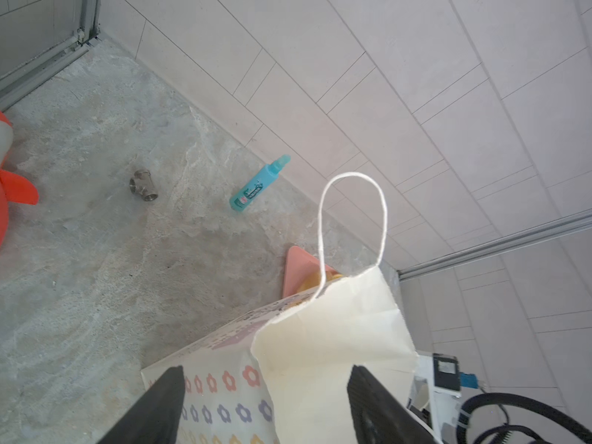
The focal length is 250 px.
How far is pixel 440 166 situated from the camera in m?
0.731

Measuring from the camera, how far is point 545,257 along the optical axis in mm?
854

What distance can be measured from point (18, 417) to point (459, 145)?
0.913 metres

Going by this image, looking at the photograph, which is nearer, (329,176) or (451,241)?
(329,176)

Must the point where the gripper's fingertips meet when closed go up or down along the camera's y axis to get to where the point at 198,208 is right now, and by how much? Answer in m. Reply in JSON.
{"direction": "up", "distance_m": 0.078}

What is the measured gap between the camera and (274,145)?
735 mm

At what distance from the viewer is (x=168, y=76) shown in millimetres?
551

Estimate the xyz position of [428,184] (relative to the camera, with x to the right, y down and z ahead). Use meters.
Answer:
(0.376, -0.099, 0.773)

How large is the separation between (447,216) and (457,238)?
0.368 feet

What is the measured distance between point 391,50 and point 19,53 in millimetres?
649

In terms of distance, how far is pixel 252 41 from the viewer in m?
0.561

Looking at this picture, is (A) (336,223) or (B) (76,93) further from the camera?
(A) (336,223)

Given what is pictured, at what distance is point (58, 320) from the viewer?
0.266 m

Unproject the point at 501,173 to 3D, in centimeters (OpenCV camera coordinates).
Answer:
(53.0, -11.6, 72.3)

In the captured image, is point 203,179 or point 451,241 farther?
point 451,241

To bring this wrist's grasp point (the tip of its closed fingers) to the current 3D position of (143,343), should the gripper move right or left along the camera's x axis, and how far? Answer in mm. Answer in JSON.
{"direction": "left", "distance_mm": 205}

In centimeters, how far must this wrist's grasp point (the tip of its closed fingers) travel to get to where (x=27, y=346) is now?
33.5

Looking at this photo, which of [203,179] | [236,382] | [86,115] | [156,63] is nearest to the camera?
[236,382]

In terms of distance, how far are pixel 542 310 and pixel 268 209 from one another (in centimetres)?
83.1

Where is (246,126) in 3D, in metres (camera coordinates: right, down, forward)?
(-0.142, -0.247, 0.692)

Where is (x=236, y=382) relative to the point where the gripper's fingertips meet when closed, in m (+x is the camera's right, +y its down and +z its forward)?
(-0.027, 0.044, 0.064)

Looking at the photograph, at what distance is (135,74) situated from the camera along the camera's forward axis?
0.487 m

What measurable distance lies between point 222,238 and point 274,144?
0.352 m

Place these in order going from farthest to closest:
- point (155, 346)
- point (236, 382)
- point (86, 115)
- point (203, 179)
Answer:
point (203, 179) > point (86, 115) > point (155, 346) > point (236, 382)

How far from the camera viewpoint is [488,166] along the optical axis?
714 mm

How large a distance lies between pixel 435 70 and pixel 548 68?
19.5 cm

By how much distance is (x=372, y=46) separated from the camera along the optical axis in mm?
552
